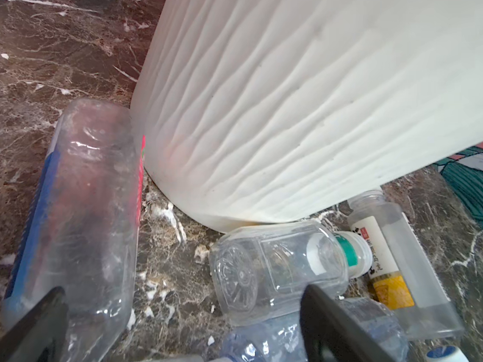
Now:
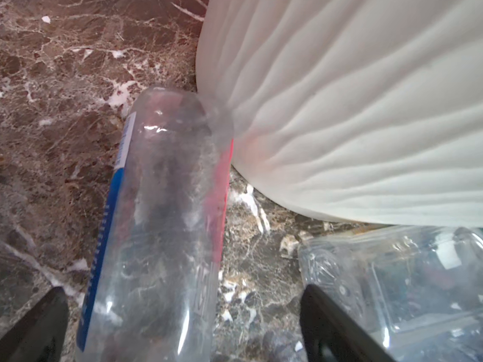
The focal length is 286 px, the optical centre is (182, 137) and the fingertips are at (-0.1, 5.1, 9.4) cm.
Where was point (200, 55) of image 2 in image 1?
[134, 101]
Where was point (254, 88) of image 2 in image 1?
[175, 106]
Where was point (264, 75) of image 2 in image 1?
[182, 94]
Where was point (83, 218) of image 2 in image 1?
[17, 217]
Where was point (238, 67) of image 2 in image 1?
[165, 93]
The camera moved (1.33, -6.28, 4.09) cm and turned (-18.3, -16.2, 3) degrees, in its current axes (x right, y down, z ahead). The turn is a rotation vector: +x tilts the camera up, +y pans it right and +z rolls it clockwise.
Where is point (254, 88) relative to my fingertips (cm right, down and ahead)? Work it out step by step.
Match in image 1: (175, 106)
Lens distortion: small
Corrected for the turn = (175, 106) rotated by (18.3, 16.2, -3) degrees = (257, 1)
Disparity in y = 1 - 88 = -87 px
Pixels from centre = 1 - 137 = -136 px
Depth = (focal length * move down - pixels from centre * move ahead) / disparity = (286 * (-6.28) - (-136) * 4.09) / (-87) = (-1796.08 - (-556.24)) / (-87) = -1239.84 / (-87) = 14.3 cm
Right of the camera ~ 3.6 cm
Down from the camera ~ -2.3 cm
From the fingertips = (right, down, depth) - fingertips = (3.6, -2.3, 14.3) - (-0.1, 5.1, 9.4) = (3.7, -7.4, 4.9) cm
Is that point where the fingertips would close? no
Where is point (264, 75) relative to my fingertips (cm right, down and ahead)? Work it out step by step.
Match in image 1: (182, 94)
Lens distortion: small
Corrected for the turn = (182, 94) rotated by (18.3, 16.2, -3) degrees = (265, -15)
Disparity in y = -15 - 75 = -90 px
Pixels from centre = -15 - 137 = -152 px
Depth = (focal length * move down - pixels from centre * move ahead) / disparity = (286 * (-6.28) - (-152) * 4.09) / (-90) = (-1796.08 - (-621.68)) / (-90) = -1174.4 / (-90) = 13.0 cm
Right of the camera ~ 3.8 cm
Down from the camera ~ -2.6 cm
From the fingertips = (right, down, depth) - fingertips = (3.8, -2.6, 13.0) - (-0.1, 5.1, 9.4) = (3.9, -7.7, 3.6) cm
Is that point where the fingertips would close? no
